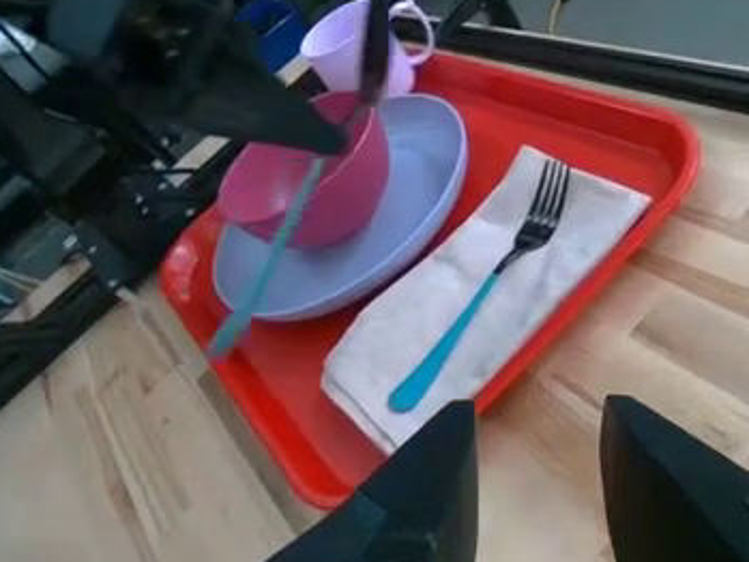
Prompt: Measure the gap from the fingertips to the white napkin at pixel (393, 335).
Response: Approximately 14.8 inches.

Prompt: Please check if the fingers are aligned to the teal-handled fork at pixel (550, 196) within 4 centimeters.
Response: No.

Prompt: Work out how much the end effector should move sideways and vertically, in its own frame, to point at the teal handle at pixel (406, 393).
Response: Left by 2.1 inches, down by 6.1 inches.

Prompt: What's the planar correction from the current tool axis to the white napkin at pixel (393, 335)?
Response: Left by 2.6 inches, down by 5.2 inches.

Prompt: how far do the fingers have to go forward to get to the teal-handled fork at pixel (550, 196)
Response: Approximately 15.5 inches.

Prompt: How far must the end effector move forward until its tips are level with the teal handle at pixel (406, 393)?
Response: Approximately 11.9 inches.

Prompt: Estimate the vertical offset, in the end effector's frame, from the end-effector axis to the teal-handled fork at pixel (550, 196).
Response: Down by 1.8 inches.

